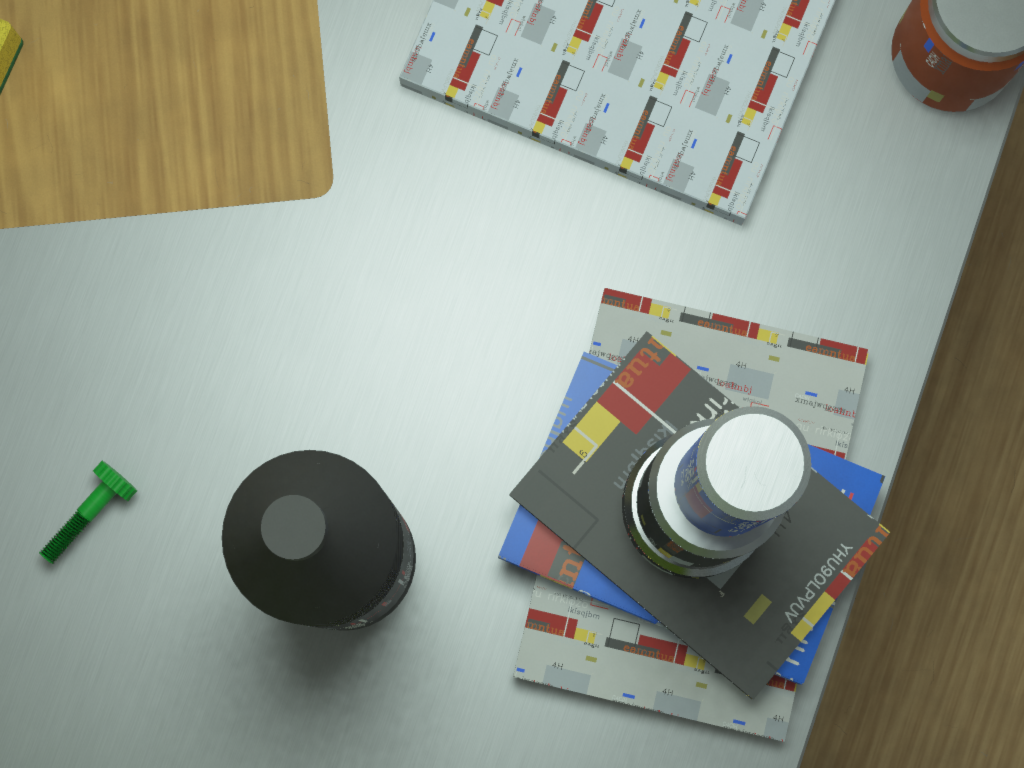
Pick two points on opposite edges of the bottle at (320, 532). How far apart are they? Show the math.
Real size ≈ 8.7 cm
Edges: (306, 625), (333, 453)
Size in the image = √((333 - 306)² + (625 - 453)²) = 174 px
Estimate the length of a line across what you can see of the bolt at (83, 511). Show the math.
Real size ≈ 6.9 cm
Edges: (41, 554), (120, 475)
Size in the image = √((120 - 41)² + (554 - 475)²) = 112 px
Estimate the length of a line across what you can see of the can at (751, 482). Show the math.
Real size ≈ 5.1 cm
Edges: (703, 434), (782, 513)
Size in the image = √((782 - 703)² + (513 - 434)²) = 112 px
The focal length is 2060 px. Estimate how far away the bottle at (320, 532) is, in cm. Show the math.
Depth = focal length × real size / size in the image = 2060 × 8.7 / 174 = 103.0 cm
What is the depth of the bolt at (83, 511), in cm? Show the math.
Depth = focal length × real size / size in the image = 2060 × 6.9 / 112 = 126.9 cm
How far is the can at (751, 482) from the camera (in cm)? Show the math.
Depth = focal length × real size / size in the image = 2060 × 5.1 / 112 = 93.8 cm
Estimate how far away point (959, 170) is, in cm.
129.9
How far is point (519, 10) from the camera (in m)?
1.289
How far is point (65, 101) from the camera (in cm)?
130.3
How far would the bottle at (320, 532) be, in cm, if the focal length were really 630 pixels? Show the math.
Depth = focal length × real size / size in the image = 630 × 8.7 / 174 = 31.5 cm
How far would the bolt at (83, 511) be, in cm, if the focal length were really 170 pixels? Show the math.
Depth = focal length × real size / size in the image = 170 × 6.9 / 112 = 10.5 cm
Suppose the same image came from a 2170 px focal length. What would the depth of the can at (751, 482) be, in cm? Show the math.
Depth = focal length × real size / size in the image = 2170 × 5.1 / 112 = 98.8 cm
